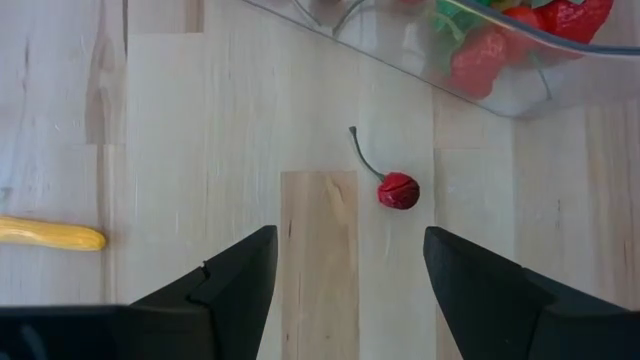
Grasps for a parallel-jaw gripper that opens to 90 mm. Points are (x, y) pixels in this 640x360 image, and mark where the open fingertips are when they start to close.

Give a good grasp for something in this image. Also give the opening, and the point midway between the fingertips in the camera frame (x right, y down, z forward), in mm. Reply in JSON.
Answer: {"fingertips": [[394, 153], [396, 227]], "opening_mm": 41, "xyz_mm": [40, 4, 180]}

